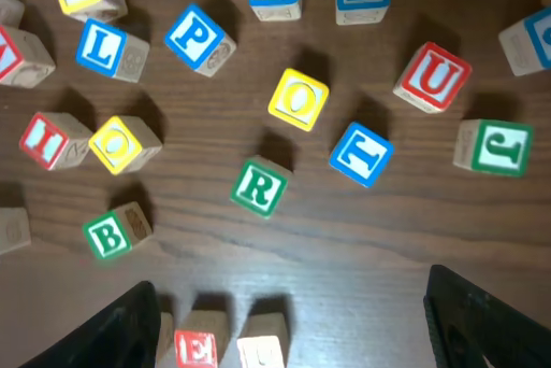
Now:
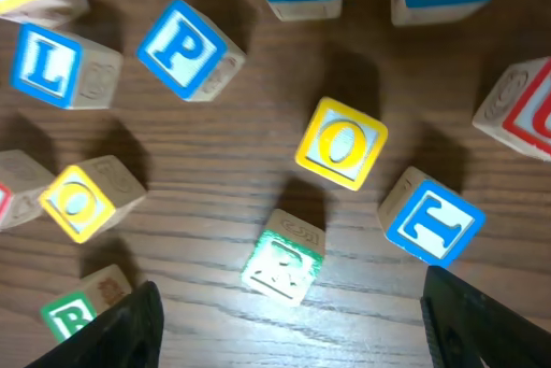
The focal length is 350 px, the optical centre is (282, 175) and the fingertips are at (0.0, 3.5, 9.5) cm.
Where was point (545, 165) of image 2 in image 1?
[443, 120]
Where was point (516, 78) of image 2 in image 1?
[413, 57]
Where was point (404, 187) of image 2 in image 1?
[344, 133]
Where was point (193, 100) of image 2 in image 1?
[200, 73]
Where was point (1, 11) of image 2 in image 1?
[72, 10]
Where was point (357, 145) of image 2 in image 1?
[309, 100]
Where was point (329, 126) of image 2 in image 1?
[290, 86]
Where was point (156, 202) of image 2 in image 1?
[169, 153]
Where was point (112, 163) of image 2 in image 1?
[139, 120]
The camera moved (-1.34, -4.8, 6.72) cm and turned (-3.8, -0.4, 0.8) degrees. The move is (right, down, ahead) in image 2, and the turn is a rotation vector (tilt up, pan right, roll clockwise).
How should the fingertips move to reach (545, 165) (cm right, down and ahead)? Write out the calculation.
In image 1: (443, 120)
Lens distortion: small
With the camera's turn undone = (443, 120) rotated by (3.8, 0.4, -0.8) degrees = (447, 93)
Parallax in x = 447 - 545 = -98 px
Pixels from centre = 447 - 282 = 165 px
Depth = (focal length * move right - pixels from centre * move ahead) / parallax = (350 * (-1.34) - 165 * 6.72) / (-98) = (-469 - 1108.8) / (-98) = -1577.8 / (-98) = 16.1 cm
Right of the camera ≈ 12.3 cm
Down from the camera ≈ -0.5 cm
Offset = (right, down, depth) - fingertips = (12.3, -0.5, 16.1) - (0.0, 3.5, 9.5) = (12.3, -4.0, 6.6) cm
Between the fingers? no
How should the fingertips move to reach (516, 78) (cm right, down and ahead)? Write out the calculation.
In image 1: (413, 57)
Lens distortion: small
With the camera's turn undone = (413, 57) rotated by (3.8, 0.4, -0.8) degrees = (417, 28)
Parallax in x = 417 - 516 = -99 px
Pixels from centre = 417 - 282 = 135 px
Depth = (focal length * move right - pixels from centre * move ahead) / parallax = (350 * (-1.34) - 135 * 6.72) / (-99) = (-469 - 907.2) / (-99) = -1376.2 / (-99) = 13.9 cm
Right of the camera = (x - centre x) * depth / focal length = (516 - 282) * 13.9 / 350 = 9.3 cm
Down from the camera = (y - centre y) * depth / focal length = (78 - 175) * 13.9 / 350 = -3.9 cm
Offset = (right, down, depth) - fingertips = (9.3, -3.9, 13.9) - (0.0, 3.5, 9.5) = (9.3, -7.4, 4.4) cm
Between the fingers? no
